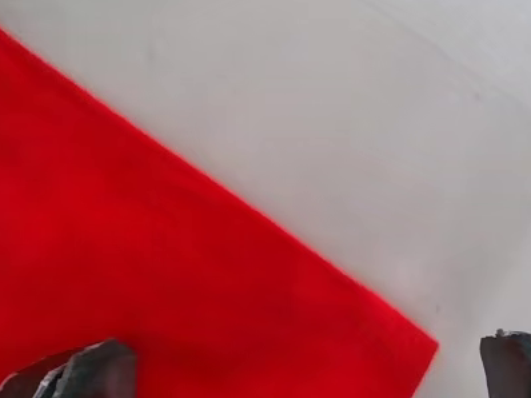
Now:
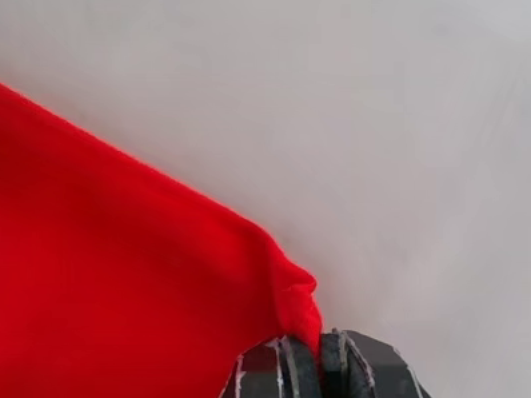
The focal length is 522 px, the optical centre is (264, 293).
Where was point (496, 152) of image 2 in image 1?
[522, 212]
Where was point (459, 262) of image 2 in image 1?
[486, 312]
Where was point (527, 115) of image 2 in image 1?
out of view
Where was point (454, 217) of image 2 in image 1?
[482, 269]
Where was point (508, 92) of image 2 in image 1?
out of view
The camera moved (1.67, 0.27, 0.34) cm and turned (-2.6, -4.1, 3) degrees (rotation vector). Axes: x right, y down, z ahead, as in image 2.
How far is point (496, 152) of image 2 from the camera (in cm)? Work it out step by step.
Match in image 1: (522, 212)
Lens distortion: small
Without the rotation = (522, 212) rotated by (2.6, 4.1, -3) degrees = (567, 169)
Disparity in x = 567 - 496 = 71 px
Pixels from centre = 567 - 264 = 303 px
Depth = (focal length * move right - pixels from centre * move ahead) / disparity = (522 * 1.67 - 303 * 0.34) / 71 = (871.74 - 103.02) / 71 = 768.72 / 71 = 10.8 cm
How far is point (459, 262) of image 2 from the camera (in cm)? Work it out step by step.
Match in image 1: (486, 312)
Lens distortion: small
Without the rotation = (486, 312) rotated by (2.6, 4.1, -3) degrees = (532, 276)
Disparity in x = 532 - 459 = 73 px
Pixels from centre = 532 - 264 = 268 px
Depth = (focal length * move right - pixels from centre * move ahead) / disparity = (522 * 1.67 - 268 * 0.34) / 73 = (871.74 - 91.12) / 73 = 780.62 / 73 = 10.7 cm
